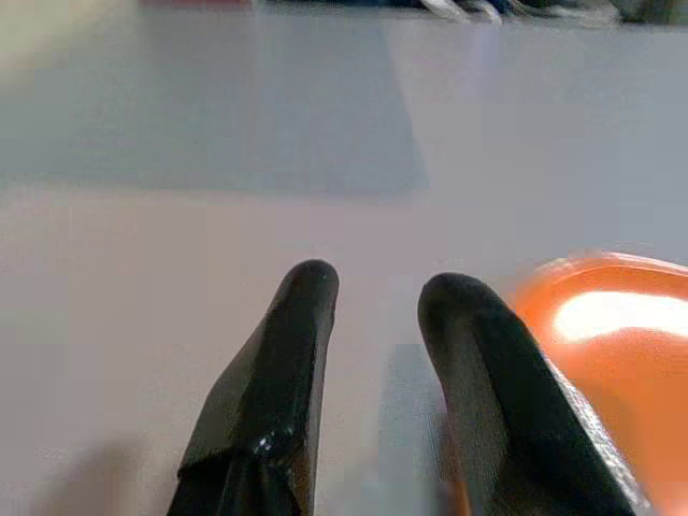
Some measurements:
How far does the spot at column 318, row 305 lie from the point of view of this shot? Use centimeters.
roughly 8.4 cm
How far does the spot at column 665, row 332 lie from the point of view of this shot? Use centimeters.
roughly 19.8 cm
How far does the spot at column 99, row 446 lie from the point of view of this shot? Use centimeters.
roughly 15.5 cm
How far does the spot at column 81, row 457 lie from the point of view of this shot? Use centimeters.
roughly 15.2 cm
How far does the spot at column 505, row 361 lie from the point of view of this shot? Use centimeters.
roughly 6.7 cm
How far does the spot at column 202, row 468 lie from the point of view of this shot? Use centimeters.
roughly 5.9 cm
